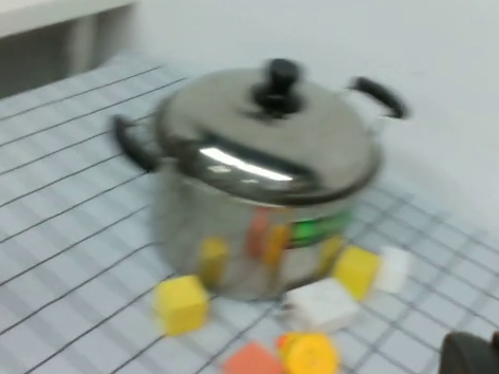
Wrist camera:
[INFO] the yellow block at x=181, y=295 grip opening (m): 0.045
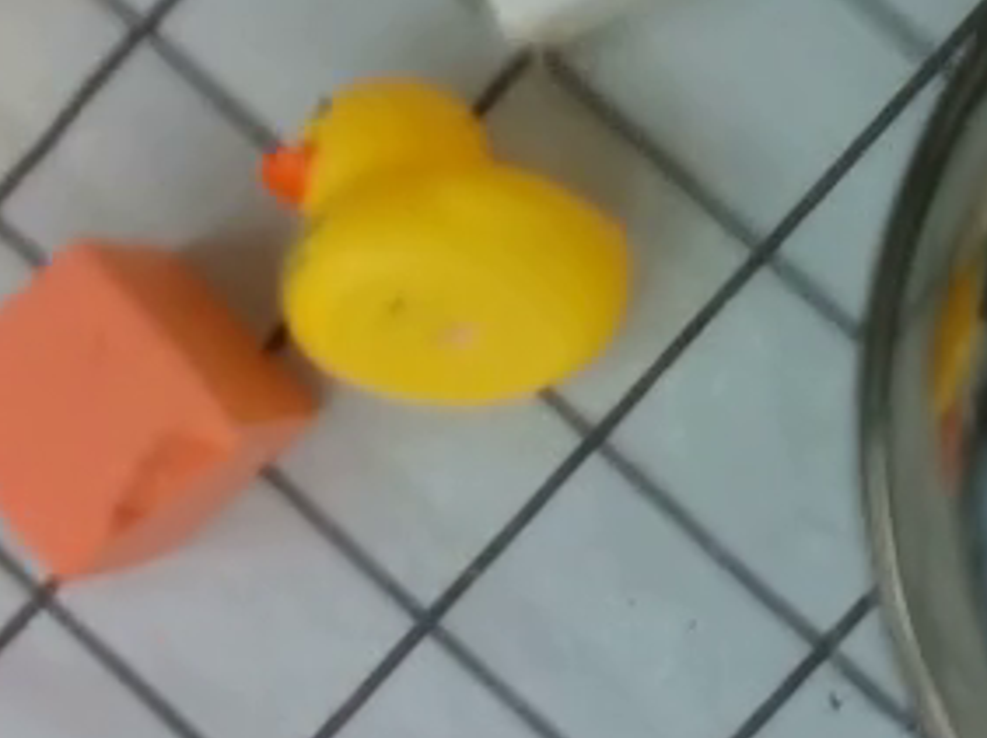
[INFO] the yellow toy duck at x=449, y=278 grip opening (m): 0.052
